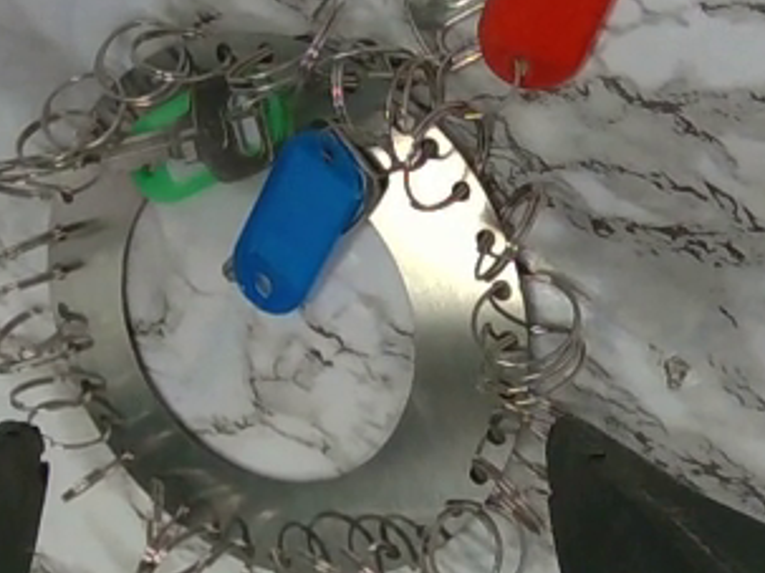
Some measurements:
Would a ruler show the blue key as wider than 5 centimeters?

no

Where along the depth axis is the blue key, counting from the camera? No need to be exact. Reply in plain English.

Depth: 22 centimeters.

